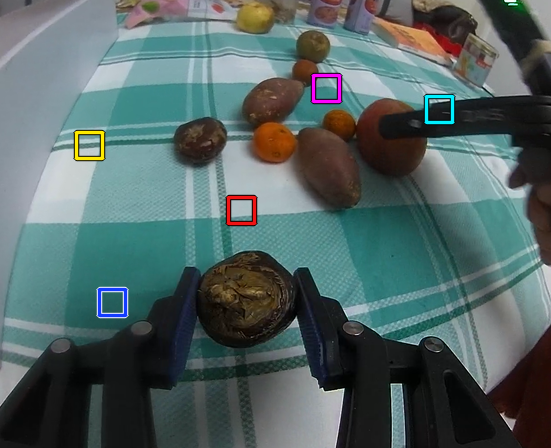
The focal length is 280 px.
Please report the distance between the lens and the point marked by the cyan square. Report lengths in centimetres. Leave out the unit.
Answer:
13.8
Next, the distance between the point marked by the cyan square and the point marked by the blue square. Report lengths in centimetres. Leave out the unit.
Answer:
22.2
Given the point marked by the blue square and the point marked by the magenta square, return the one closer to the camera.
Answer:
point marked by the blue square
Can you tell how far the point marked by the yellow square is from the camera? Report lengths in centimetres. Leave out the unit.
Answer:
18.9
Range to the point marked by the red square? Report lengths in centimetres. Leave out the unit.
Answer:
18.4
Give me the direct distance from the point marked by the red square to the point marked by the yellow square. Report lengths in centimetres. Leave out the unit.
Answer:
14.4
